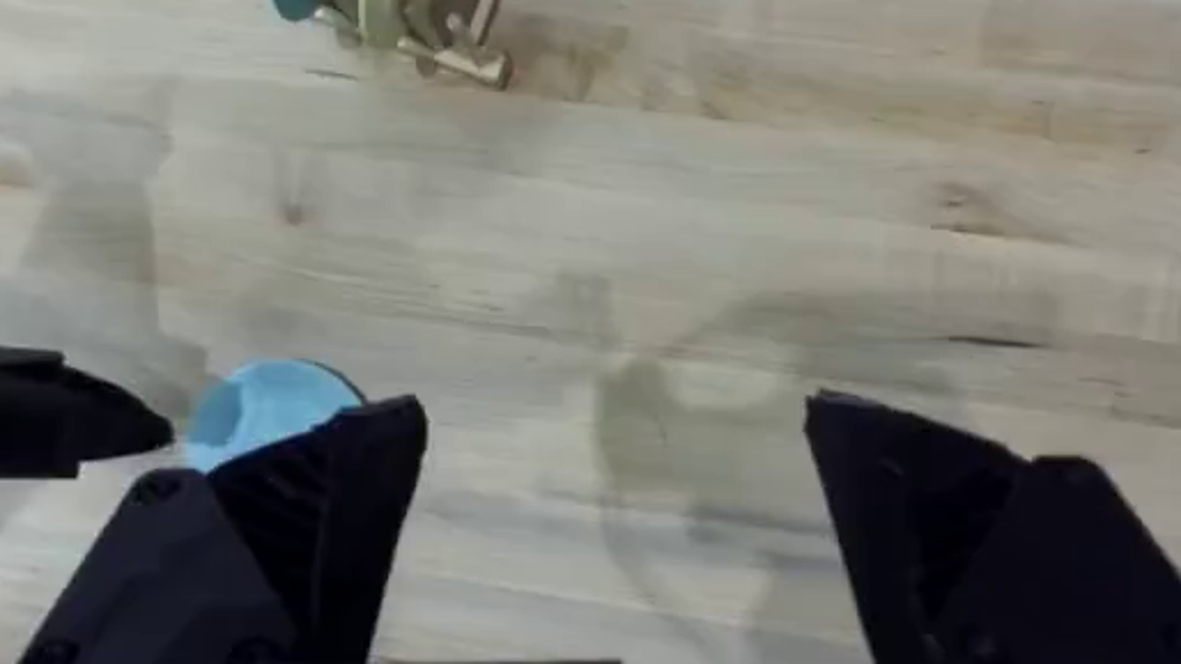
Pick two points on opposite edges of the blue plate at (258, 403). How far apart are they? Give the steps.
Actual span ~ 9.7 cm
Edge pixels: (187, 432), (339, 372)
Span in the image = sqrt((339 - 187)**2 + (432 - 372)**2) = 163 px
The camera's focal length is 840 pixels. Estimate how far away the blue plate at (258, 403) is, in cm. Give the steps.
Distance from the camera = focal length * actual span / span in the image = 840 * 9.7 / 163 = 50.0 cm
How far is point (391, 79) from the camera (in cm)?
48.9
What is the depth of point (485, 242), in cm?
48.6
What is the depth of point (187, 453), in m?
0.495
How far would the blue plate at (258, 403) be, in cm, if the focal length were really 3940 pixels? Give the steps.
Distance from the camera = focal length * actual span / span in the image = 3940 * 9.7 / 163 = 234.5 cm
